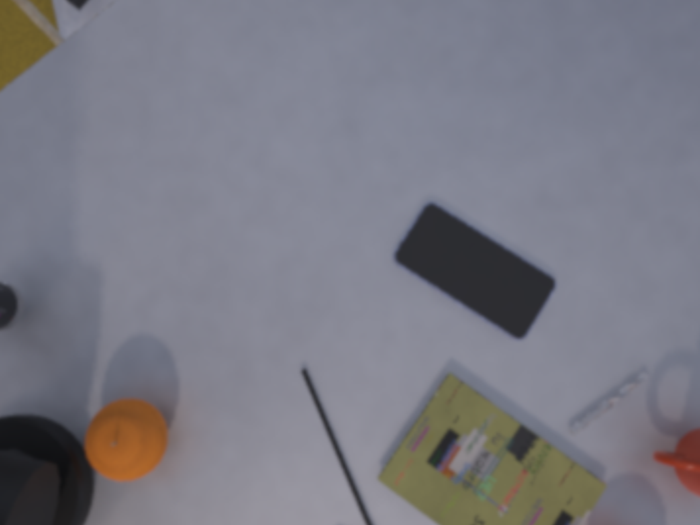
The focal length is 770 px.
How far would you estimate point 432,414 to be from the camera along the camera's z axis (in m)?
0.743

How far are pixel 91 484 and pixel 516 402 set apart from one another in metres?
0.414

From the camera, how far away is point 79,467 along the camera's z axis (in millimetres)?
722

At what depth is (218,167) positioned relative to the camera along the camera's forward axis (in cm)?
78.7

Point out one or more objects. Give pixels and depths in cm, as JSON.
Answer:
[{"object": "phone", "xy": [475, 271], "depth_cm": 76.4}, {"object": "book", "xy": [493, 484], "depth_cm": 73.5}]

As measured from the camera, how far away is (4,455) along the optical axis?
63.4 cm

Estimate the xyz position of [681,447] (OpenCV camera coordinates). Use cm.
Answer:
(31.3, 17.4, 74.0)

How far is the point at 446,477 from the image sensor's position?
0.736 meters

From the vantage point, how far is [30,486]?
61.5 cm

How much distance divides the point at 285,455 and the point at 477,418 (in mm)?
188

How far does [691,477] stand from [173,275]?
0.524 meters

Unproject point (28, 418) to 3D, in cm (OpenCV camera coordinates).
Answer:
(-30.1, 14.5, 72.8)

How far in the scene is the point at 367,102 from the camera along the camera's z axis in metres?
0.795

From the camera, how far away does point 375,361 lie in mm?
763
